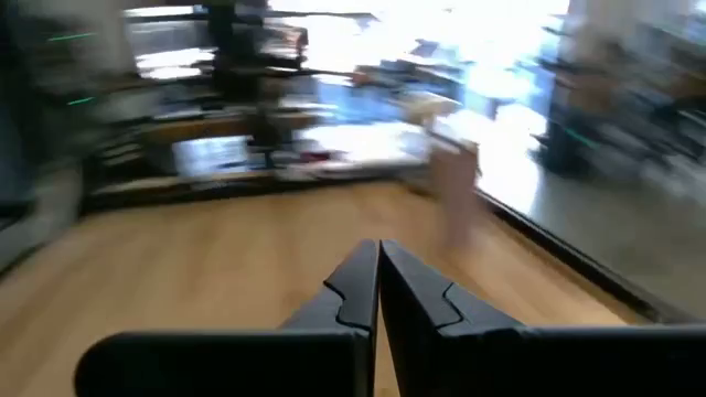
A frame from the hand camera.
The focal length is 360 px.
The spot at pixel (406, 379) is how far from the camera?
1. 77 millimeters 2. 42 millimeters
1

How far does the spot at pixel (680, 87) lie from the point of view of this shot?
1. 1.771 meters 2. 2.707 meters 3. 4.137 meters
2

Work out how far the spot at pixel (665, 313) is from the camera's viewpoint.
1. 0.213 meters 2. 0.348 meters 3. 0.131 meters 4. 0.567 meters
2

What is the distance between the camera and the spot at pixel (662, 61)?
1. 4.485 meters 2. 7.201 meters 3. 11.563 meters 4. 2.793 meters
4

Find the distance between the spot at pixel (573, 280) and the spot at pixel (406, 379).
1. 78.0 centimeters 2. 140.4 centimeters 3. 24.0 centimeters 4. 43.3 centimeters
4

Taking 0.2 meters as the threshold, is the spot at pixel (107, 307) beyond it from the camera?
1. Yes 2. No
1

